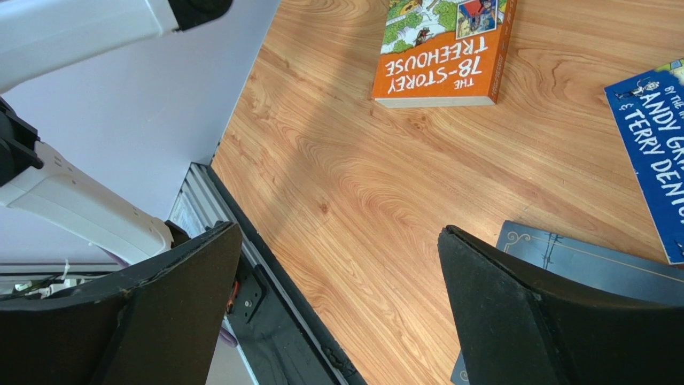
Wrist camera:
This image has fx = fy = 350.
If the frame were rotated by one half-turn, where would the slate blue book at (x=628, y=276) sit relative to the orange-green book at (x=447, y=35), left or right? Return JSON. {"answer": "left"}
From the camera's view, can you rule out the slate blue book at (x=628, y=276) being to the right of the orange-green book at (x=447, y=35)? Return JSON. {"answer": "no"}
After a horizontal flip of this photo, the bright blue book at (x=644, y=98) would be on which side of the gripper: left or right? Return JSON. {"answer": "left"}
